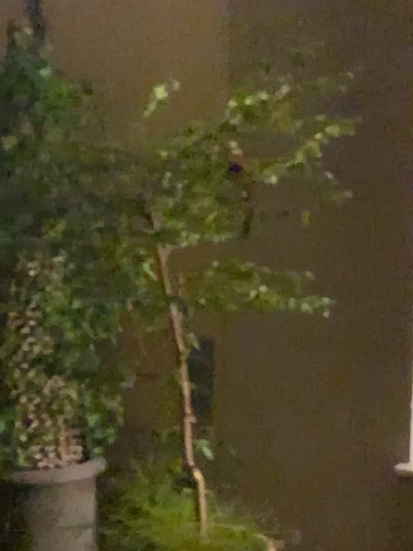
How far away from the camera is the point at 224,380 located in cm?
447

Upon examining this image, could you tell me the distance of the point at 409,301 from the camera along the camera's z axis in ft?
13.8

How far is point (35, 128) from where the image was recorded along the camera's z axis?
404 cm

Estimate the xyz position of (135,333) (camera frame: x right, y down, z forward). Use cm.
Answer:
(-23, 19, 360)

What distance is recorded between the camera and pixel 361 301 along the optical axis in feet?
13.8

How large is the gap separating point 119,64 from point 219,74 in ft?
1.44

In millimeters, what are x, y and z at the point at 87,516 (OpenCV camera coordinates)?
(-435, 895, 4026)

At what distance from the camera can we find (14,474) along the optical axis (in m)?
4.15

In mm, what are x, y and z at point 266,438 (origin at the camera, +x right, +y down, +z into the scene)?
(241, 646, 4402)

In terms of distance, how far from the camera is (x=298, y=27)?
166 inches

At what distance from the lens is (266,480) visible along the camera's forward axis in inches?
173

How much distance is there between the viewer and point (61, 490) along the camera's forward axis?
4.08 metres

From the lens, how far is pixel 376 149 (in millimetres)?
4169
